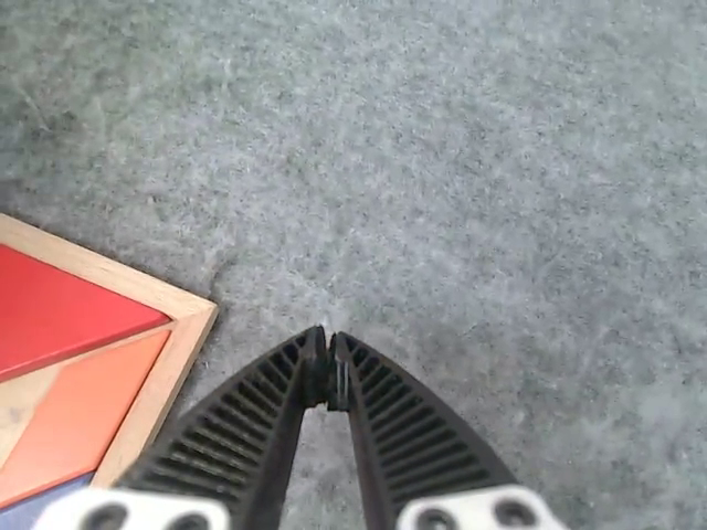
### So how far is the spot at pixel x=673, y=309 from the spot at pixel x=229, y=316? (Unit: cm) Round it. Number only.
18

### How far is the spot at pixel x=229, y=316 from where the picture was taken? (Unit: cm) Round it. Number only.
18

### how far the spot at pixel x=256, y=107 from the spot at pixel x=563, y=422
(Unit: cm) Round it. Number only.
18

### What distance separates the spot at pixel x=95, y=147 from the camera? (Unit: cm) Round it. Number only.
20

### Estimate the distance from the camera to the spot at pixel x=563, y=422. (Unit: cm) Round it. Number only.
19

### depth from camera for the spot at pixel x=255, y=256
(Unit: cm) Round it. Number only.
19

### Tell me the distance between the camera and the spot at pixel x=673, y=309. (Unit: cm) Round it. Number only.
21

